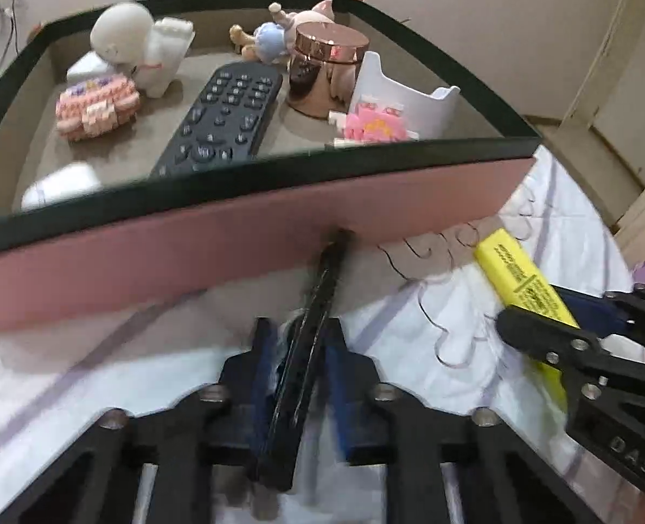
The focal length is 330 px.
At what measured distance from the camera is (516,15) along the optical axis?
3.878 feet

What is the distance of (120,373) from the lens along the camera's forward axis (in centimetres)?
10.0

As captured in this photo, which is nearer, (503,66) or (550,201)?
(550,201)

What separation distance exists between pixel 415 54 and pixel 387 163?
0.160 meters

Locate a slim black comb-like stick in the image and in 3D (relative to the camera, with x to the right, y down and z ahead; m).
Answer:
[322,285], at (0.000, 0.009, 0.121)

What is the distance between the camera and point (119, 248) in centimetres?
8.7

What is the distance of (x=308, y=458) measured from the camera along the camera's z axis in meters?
0.100

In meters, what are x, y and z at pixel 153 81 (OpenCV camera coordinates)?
(-0.104, -0.112, 0.167)

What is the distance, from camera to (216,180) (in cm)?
8.7

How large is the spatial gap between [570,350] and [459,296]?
0.061 meters

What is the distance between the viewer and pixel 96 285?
96 mm

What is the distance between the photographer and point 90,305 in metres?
0.102

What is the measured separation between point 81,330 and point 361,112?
148mm

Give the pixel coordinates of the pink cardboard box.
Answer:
(249, 234)

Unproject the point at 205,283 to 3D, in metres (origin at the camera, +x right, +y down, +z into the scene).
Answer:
(-0.045, 0.009, 0.122)

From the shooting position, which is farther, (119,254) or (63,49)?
(63,49)

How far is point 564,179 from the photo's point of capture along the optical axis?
23.9cm

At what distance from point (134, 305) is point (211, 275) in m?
0.034

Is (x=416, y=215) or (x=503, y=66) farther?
(x=503, y=66)
